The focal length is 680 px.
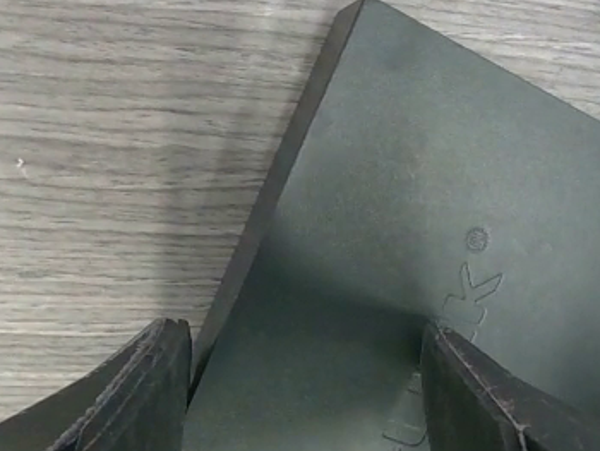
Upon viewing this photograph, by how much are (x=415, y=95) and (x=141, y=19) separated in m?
0.063

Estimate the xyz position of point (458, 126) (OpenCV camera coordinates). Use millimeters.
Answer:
(33, -21, 142)

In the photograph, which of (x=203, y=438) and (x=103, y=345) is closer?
(x=203, y=438)

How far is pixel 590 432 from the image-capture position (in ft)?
0.274

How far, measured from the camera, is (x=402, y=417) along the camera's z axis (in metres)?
0.149

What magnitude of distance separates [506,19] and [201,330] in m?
0.106

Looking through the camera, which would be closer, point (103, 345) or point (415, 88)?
point (415, 88)

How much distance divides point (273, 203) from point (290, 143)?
1.6cm

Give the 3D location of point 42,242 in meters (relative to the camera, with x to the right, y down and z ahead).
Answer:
(-0.059, 0.004, 0.155)

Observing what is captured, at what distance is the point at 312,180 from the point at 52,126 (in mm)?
61

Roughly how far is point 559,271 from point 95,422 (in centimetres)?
10.8

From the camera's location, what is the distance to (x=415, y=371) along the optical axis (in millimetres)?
148

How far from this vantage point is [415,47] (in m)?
0.139

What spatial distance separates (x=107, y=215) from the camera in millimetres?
156

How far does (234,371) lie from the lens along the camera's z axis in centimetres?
13.9

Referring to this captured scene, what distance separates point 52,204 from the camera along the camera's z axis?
0.505ft

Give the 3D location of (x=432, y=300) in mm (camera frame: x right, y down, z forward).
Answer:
(29, 17, 146)

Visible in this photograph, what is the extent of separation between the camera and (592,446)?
0.078m

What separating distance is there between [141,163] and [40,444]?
8.5 cm

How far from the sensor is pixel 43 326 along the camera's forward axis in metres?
0.158
